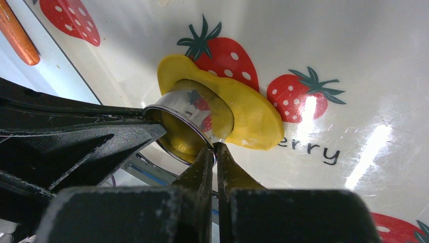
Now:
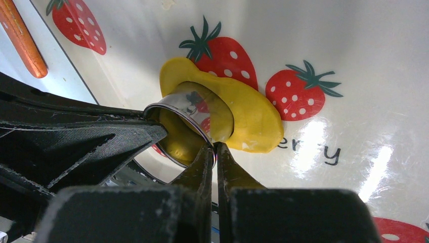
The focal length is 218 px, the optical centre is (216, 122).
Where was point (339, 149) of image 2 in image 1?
[339, 151]
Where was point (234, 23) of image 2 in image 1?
[235, 24]
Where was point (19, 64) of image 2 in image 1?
[10, 51]
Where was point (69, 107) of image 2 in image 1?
[66, 109]
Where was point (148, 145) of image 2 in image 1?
[148, 142]
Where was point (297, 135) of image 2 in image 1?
[297, 136]
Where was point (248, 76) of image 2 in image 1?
[249, 78]
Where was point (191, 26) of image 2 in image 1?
[190, 24]
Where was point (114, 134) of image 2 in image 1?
[112, 134]
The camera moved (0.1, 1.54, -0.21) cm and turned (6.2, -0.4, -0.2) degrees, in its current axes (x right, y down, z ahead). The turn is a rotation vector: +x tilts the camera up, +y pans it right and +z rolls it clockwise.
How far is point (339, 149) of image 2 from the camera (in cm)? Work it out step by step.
Match in image 1: (339, 151)
Lens distortion: small
With the camera's turn undone = (339, 151) rotated by (-6.2, 0.4, 0.2) degrees = (343, 176)
Disparity in y = 176 − 149 = 27 px
Pixels from centre = 176 − 122 = 54 px
Depth = (focal length × move down − pixels from centre × move ahead) ÷ disparity = (218 × 1.54 − 54 × (-0.21)) ÷ 27 = (335.72 − (-11.34)) ÷ 27 = 347.06 ÷ 27 = 12.9 cm
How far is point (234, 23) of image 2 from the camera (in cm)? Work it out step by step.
Match in image 1: (235, 24)
Lens distortion: small
With the camera's turn undone = (235, 24) rotated by (-6.2, 0.4, 0.2) degrees = (236, 51)
Disparity in y = 51 − 23 = 28 px
Pixels from centre = 51 − 122 = -71 px
Depth = (focal length × move down − pixels from centre × move ahead) ÷ disparity = (218 × 1.54 − (-71) × (-0.21)) ÷ 28 = (335.72 − 14.91) ÷ 28 = 320.81 ÷ 28 = 11.5 cm
